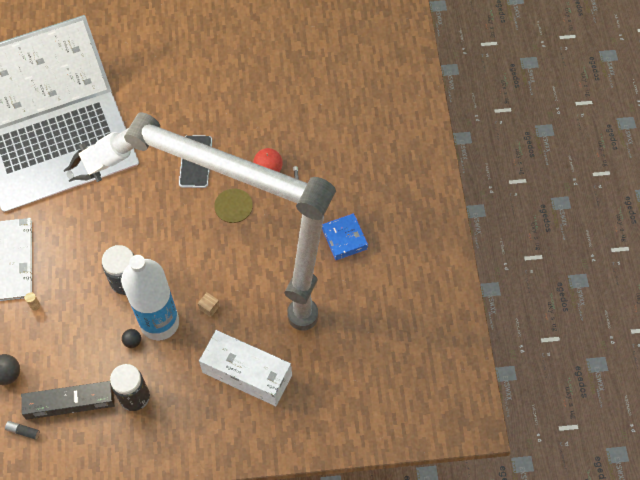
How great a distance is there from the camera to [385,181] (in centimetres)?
259.9

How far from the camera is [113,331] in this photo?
2.437m

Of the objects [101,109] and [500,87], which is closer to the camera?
[101,109]

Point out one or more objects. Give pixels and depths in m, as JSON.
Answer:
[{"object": "bottle", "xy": [150, 298], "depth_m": 2.227}, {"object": "laptop", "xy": [52, 112], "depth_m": 2.683}]

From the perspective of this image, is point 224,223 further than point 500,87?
No

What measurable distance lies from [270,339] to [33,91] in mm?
845

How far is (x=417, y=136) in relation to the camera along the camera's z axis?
2654 millimetres

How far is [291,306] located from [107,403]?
446 millimetres

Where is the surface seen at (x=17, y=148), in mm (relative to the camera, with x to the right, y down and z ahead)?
(-726, -219, 2637)

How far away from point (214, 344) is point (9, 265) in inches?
20.96

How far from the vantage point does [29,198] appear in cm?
257.6

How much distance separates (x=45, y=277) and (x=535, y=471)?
1.534 m

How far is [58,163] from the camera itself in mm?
2618

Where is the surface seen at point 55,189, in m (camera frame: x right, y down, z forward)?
(-0.622, -0.119, 2.586)

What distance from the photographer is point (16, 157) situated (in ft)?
8.618

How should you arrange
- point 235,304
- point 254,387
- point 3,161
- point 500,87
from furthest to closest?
point 500,87, point 3,161, point 235,304, point 254,387

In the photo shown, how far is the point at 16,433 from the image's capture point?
2.323 metres

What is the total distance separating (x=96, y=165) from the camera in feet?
7.352
